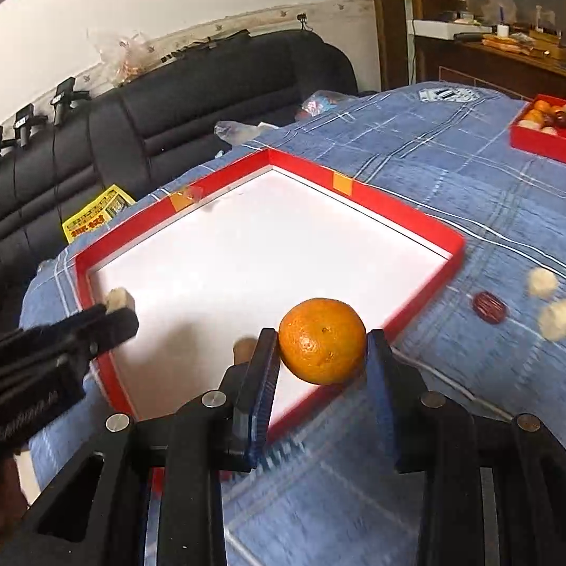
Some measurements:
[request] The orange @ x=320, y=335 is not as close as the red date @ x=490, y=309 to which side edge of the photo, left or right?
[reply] Right
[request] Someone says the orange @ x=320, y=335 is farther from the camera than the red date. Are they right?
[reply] No
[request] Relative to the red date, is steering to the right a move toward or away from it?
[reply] Toward
